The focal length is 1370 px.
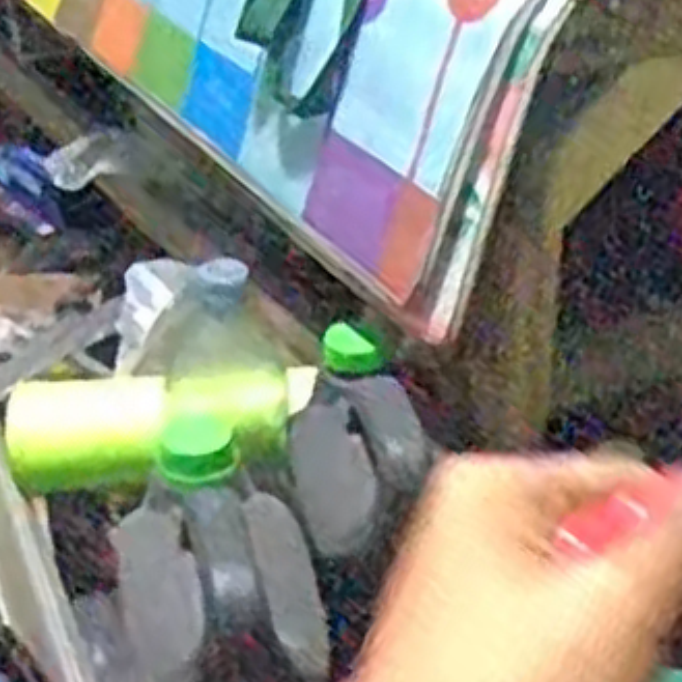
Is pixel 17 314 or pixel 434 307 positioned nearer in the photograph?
pixel 434 307

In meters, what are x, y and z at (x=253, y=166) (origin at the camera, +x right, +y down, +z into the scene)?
(-0.063, -0.126, 0.983)

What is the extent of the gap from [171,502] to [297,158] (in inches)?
10.20

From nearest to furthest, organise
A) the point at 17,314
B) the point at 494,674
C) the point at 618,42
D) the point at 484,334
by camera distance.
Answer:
1. the point at 494,674
2. the point at 618,42
3. the point at 484,334
4. the point at 17,314

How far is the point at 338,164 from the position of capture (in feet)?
2.91

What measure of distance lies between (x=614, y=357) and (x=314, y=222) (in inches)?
8.78

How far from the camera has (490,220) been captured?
0.78 metres

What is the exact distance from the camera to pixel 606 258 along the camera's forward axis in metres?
0.89

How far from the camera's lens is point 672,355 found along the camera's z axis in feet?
3.17

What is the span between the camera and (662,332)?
95.4 centimetres

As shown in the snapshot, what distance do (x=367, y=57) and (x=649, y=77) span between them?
0.17 metres

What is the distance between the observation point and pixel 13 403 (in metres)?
1.02

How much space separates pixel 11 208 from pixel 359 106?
3.051 ft

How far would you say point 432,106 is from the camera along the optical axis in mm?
806

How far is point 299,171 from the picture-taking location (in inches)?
37.20

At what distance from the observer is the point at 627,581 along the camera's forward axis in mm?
321

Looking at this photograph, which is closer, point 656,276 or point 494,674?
point 494,674

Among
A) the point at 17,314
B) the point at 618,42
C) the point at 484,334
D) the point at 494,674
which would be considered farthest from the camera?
the point at 17,314

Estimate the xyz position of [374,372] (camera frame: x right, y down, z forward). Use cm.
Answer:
(2.2, 2.1, 93.1)

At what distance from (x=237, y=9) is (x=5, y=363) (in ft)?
1.64

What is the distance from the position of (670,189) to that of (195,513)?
0.37 m

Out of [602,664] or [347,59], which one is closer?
[602,664]

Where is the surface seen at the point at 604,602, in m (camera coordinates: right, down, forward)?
(0.059, 0.059, 0.319)
